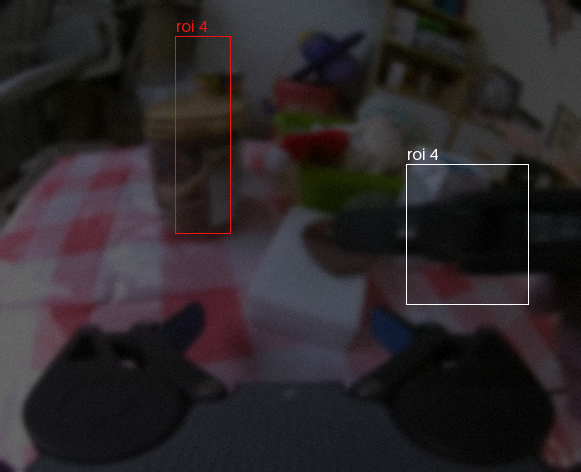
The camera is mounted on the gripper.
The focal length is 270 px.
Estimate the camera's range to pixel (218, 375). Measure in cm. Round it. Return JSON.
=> {"result_cm": 14}
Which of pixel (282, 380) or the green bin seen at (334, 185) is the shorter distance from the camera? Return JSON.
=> {"result": "pixel (282, 380)"}
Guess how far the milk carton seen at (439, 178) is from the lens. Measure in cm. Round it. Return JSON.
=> {"result_cm": 17}
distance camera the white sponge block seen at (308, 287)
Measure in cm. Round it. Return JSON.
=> {"result_cm": 16}
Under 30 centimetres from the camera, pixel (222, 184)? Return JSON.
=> {"result": true}
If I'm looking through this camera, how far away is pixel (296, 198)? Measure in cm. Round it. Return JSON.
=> {"result_cm": 25}
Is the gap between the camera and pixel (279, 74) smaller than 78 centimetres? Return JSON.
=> {"result": false}
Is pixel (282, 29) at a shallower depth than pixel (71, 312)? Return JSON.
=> {"result": false}
